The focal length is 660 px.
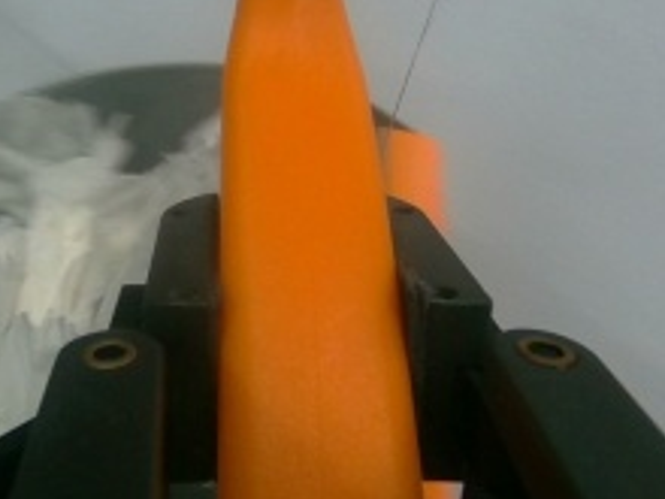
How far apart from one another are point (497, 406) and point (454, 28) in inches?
7.23

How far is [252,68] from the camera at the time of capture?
0.347 ft

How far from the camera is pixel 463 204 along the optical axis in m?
0.19

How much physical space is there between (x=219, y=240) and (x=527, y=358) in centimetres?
4.3

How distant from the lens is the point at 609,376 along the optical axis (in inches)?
2.86

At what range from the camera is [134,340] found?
71 millimetres

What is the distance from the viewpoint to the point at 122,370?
66 millimetres

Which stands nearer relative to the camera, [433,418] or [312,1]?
[433,418]

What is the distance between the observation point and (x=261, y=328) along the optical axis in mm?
81

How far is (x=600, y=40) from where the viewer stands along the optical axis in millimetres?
224

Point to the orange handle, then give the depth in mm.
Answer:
(300, 77), 105 mm

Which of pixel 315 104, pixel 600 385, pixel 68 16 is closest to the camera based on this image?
pixel 600 385

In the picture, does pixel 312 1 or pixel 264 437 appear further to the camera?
pixel 312 1

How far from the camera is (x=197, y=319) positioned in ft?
0.25

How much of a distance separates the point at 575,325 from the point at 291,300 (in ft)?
0.36

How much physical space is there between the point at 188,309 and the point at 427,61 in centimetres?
16.8

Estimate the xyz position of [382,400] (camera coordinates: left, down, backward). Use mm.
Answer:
(-5, 17, -78)

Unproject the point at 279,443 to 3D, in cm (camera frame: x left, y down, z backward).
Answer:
(0.6, 2.1, -7.4)

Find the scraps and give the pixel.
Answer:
(28, 243)
